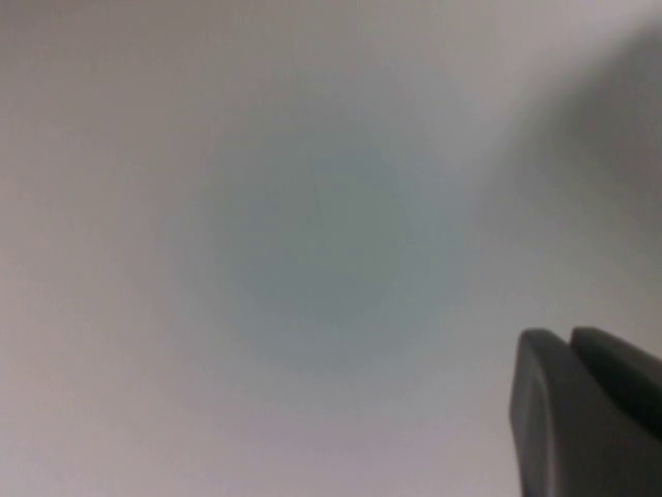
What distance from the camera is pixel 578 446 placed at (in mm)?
77

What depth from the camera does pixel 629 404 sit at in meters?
0.089

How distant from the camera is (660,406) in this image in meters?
0.087

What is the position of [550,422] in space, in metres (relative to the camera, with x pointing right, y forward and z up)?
(0.029, 0.083, -0.021)

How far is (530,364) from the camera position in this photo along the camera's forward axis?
0.105m

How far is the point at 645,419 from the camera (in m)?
0.084

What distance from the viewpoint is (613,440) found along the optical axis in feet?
0.257

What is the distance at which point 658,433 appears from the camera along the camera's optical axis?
81 mm

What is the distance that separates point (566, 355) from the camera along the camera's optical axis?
0.103 meters

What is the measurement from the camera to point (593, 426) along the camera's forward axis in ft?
0.268
